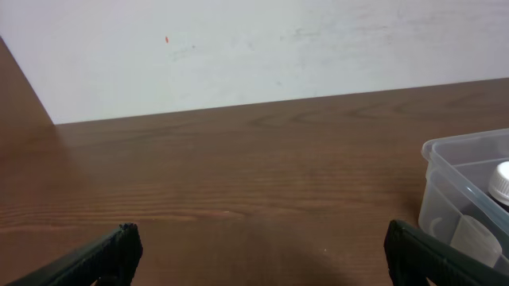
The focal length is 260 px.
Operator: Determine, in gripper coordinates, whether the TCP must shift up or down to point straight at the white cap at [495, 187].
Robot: down
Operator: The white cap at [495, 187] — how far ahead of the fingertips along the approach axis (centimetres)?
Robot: 8.0 cm
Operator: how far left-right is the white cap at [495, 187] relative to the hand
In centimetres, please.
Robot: 17.1 cm to the right
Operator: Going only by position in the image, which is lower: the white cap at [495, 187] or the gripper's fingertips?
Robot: the gripper's fingertips
